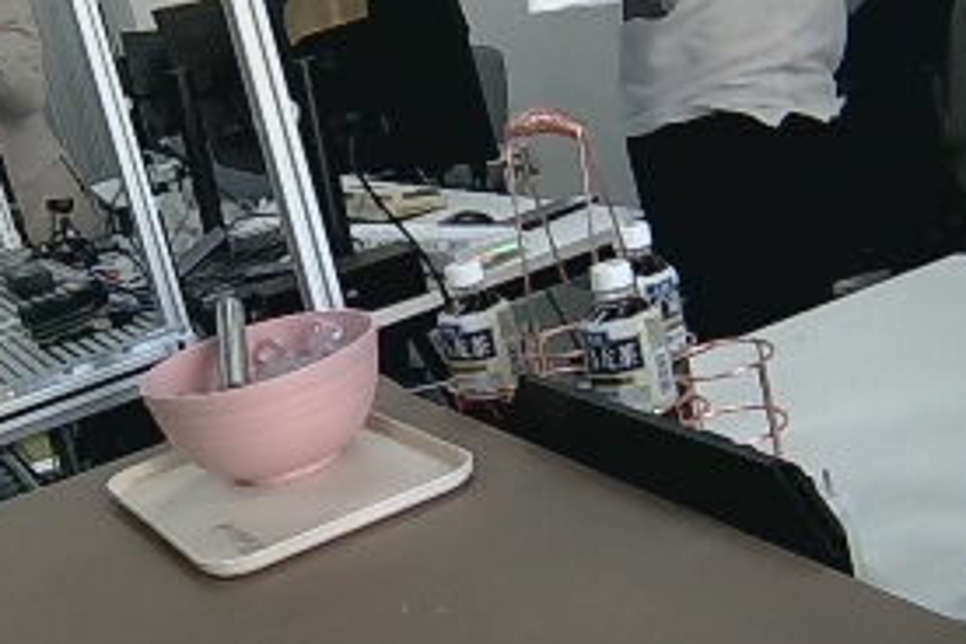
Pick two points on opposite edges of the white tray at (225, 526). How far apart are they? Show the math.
Physical span ≈ 26.5 cm
Edges: (144, 524), (471, 465)
Span in pixels = √((471 − 144)² + (524 − 465)²) = 332 px
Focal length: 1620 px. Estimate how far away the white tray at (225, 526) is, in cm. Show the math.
Depth = focal length × physical span / span in pixels = 1620 × 26.5 / 332 = 129.3 cm
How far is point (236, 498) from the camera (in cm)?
127.0
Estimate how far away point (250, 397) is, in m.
1.226
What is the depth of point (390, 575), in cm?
105.5
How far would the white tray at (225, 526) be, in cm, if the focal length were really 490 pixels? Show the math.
Depth = focal length × physical span / span in pixels = 490 × 26.5 / 332 = 39.1 cm
